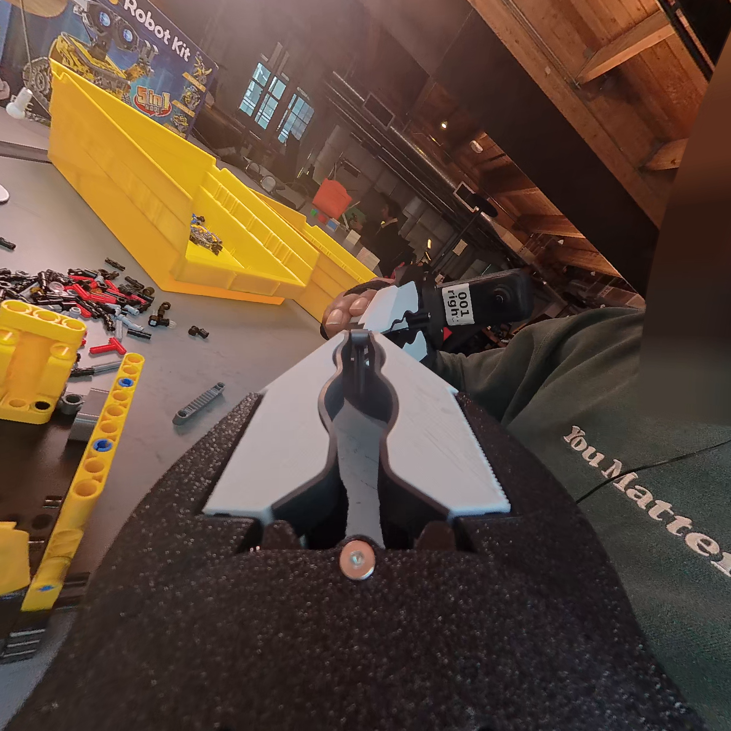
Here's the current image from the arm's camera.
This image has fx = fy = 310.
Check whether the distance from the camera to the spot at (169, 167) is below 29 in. yes
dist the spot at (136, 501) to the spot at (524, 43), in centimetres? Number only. 449.8
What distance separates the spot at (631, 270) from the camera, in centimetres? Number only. 401.1
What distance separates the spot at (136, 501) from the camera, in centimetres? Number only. 16.2
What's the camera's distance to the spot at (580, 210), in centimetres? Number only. 370.9
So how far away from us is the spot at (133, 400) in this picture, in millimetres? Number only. 206
